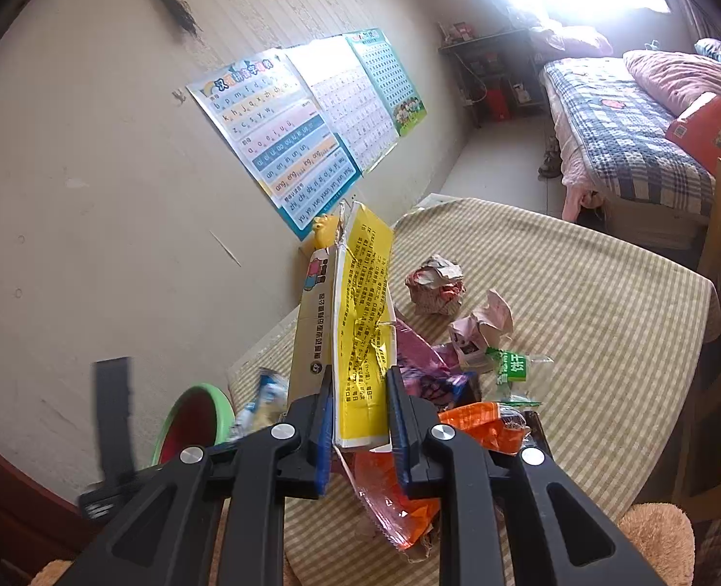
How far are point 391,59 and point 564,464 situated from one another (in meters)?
1.67

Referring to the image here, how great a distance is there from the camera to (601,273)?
0.26 m

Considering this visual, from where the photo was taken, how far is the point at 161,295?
1.866 ft

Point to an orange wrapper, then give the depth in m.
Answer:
(482,422), 0.164 m

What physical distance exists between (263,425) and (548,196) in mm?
1347

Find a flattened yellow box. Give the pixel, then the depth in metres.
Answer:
(360, 325), 0.118 metres

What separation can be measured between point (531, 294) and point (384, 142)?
3.505ft

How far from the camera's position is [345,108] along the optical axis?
974 millimetres

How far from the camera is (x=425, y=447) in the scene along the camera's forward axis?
2.79 inches

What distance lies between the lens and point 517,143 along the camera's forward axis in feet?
5.04

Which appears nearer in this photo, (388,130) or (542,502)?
(542,502)

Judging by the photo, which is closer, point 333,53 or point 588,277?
point 588,277

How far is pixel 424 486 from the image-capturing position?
0.199ft

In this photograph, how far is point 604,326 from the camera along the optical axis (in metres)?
0.23

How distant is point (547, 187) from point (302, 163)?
1.07m

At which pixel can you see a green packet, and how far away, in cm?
(510, 364), 19.3 cm

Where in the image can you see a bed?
(626, 136)

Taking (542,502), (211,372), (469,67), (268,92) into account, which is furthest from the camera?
(469,67)

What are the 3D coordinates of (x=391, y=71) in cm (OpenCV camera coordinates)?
(15.2, -110.7, 117.9)

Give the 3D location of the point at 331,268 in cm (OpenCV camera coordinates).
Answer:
(-1.2, -1.1, 12.7)

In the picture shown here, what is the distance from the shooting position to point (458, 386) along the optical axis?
0.22 m
